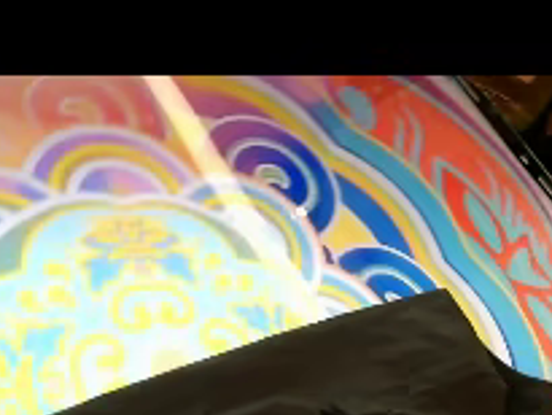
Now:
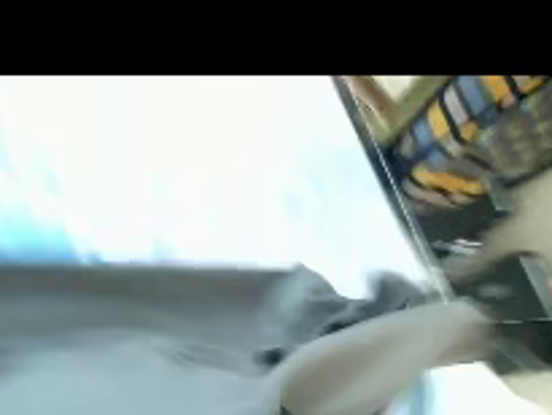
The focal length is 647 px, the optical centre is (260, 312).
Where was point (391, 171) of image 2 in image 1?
[539, 156]
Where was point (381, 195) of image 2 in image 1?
[534, 188]
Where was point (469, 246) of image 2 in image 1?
out of view
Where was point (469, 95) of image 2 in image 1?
out of view
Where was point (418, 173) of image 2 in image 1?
out of view
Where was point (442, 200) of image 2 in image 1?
out of view
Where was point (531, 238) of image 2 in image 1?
out of view
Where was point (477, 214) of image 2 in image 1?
out of view
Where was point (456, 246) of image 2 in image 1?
out of view
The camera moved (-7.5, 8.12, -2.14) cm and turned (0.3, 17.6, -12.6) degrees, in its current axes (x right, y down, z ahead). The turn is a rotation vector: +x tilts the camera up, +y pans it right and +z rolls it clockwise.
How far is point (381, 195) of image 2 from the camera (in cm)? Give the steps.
Same point in image 1: (534, 188)
Lens distortion: small
Without the rotation = (534, 188) rotated by (-0.3, -17.6, 12.6) degrees = (340, 238)
Parallax in y = 238 − 195 = 43 px
Pixels from centre = 238 − 312 = -74 px
Depth = (focal length × move down − pixels from centre × move ahead) / parallax = (647 × 8.12 − (-74) × (-2.14)) / 43 = (5253.64 − 158.36) / 43 = 5095.28 / 43 = 118.5 cm
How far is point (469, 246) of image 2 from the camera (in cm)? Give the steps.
Same point in image 1: out of view, so can't triangulate
Depth by eye ≈ 264.0 cm
